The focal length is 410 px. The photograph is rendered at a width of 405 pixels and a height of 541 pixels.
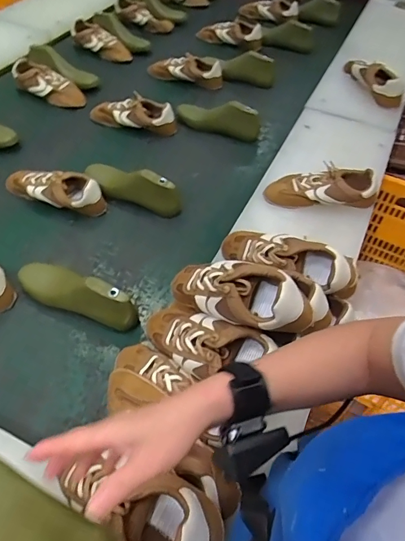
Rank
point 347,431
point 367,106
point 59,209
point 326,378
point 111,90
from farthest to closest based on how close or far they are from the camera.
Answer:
point 111,90
point 367,106
point 59,209
point 326,378
point 347,431

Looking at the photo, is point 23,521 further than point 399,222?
No

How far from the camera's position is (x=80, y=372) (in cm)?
65.5

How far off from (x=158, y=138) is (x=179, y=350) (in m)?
0.663

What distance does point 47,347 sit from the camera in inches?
26.76

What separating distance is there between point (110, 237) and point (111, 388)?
364 millimetres

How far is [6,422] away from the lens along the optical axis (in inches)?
24.09

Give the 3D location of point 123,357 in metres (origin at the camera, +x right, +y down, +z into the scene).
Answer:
(-0.117, 0.129, 0.608)

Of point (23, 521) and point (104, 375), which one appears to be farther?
point (104, 375)

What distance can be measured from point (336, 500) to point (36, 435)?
1.721 feet

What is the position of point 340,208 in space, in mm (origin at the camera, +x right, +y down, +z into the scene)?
(286, -128, 853)

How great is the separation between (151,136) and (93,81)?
0.294 meters

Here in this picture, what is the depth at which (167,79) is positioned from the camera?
1.238m

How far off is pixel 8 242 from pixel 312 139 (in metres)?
0.769

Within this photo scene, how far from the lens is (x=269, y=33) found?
140.9 centimetres

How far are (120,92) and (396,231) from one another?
926 millimetres

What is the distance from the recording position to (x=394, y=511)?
198mm

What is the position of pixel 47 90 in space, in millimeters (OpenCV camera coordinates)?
(-418, -485, 1113)

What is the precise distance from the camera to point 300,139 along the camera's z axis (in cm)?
106.1

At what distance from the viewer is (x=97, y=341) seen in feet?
2.253

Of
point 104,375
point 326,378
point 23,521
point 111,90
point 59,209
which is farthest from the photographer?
point 111,90

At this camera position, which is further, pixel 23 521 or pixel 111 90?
pixel 111 90

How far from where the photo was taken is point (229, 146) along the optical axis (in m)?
1.080
